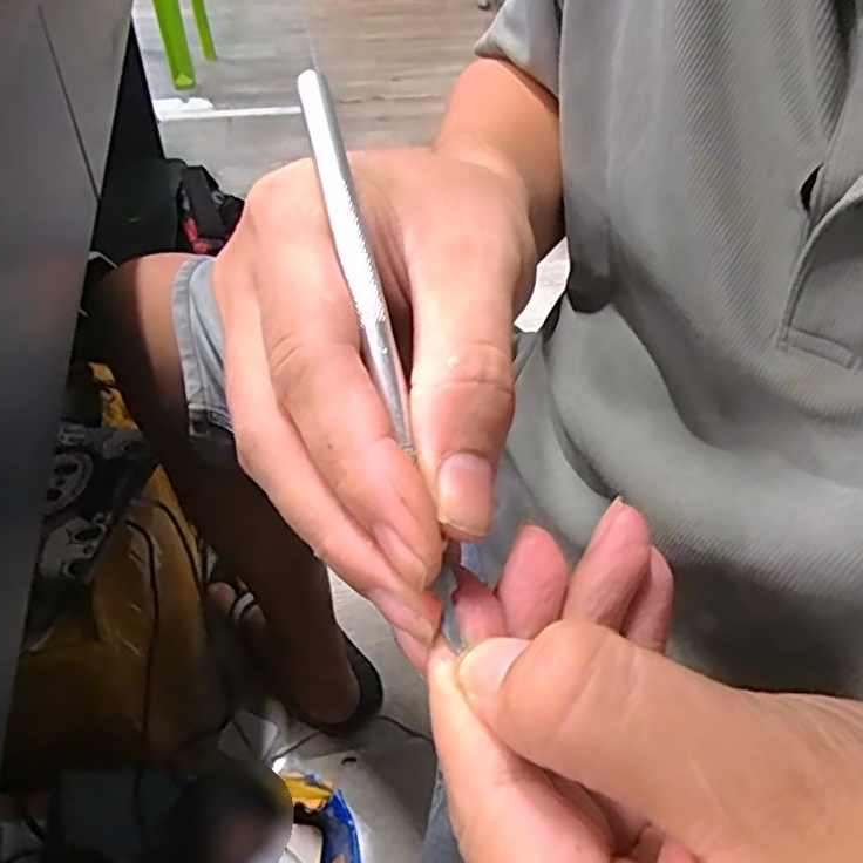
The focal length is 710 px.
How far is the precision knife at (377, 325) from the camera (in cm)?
16.3
